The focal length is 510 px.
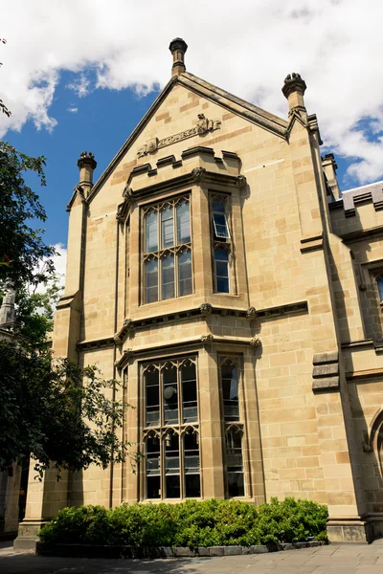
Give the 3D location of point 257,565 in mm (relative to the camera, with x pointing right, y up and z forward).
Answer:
(1148, -4886, 8898)

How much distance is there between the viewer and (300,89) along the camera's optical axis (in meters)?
16.2

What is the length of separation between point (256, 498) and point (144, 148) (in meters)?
12.2

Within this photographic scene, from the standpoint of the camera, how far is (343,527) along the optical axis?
10.6 m

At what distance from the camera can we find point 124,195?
1645cm

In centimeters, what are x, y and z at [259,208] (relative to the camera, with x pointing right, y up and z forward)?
(204, 239, 1539)

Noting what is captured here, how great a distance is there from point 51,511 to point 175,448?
4531mm

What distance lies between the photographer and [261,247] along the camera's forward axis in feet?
49.0

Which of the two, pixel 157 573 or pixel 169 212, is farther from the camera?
pixel 169 212

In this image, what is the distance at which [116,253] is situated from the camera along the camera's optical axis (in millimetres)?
17375

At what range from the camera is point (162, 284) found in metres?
15.1

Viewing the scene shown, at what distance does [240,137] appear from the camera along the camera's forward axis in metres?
16.6

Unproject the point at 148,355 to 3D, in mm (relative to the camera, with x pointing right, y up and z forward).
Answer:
(-1181, -1898, 14094)

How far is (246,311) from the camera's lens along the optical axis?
46.2ft

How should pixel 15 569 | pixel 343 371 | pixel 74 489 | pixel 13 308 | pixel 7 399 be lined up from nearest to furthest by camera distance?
pixel 7 399
pixel 15 569
pixel 343 371
pixel 74 489
pixel 13 308

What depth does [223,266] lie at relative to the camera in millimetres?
14930

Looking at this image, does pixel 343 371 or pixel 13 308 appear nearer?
pixel 343 371

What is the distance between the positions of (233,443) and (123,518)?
10.4 ft

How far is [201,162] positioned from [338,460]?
9250 millimetres

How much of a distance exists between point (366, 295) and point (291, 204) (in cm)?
339

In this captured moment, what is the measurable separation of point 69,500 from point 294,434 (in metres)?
7.01

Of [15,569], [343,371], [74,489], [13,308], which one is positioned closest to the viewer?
[15,569]
